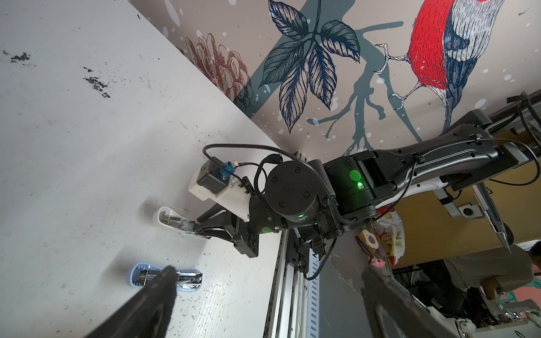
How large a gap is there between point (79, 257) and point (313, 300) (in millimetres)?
443

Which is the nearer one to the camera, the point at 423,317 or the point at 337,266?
the point at 423,317

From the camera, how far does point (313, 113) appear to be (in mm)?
647

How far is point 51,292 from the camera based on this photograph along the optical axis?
214mm

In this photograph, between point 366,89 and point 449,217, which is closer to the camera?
point 366,89

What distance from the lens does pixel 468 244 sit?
0.961 meters

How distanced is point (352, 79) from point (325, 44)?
0.121 meters

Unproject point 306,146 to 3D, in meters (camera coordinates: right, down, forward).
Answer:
(0.139, -0.082, 0.740)

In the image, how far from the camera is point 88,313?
0.225 meters

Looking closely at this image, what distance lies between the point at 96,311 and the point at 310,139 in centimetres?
65.7

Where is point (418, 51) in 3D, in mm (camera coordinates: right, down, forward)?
(372, -277, 480)

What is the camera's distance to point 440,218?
3.161ft

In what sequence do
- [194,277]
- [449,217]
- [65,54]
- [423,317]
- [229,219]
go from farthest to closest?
[449,217] > [65,54] > [194,277] > [229,219] > [423,317]

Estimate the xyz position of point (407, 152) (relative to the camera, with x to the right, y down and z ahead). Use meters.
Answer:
(0.197, -0.023, 0.277)

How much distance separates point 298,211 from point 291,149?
1.907 feet

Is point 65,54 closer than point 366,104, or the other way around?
point 65,54

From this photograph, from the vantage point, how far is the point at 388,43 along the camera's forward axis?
0.480m

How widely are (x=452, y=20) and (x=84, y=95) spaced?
0.771 metres

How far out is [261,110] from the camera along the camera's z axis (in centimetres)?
68.5

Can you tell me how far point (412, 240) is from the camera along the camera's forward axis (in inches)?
43.12

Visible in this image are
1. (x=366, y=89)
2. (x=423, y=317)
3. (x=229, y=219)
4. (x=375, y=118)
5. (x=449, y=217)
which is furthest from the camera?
(x=449, y=217)

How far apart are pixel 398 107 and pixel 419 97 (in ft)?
0.176

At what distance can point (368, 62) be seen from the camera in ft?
1.692
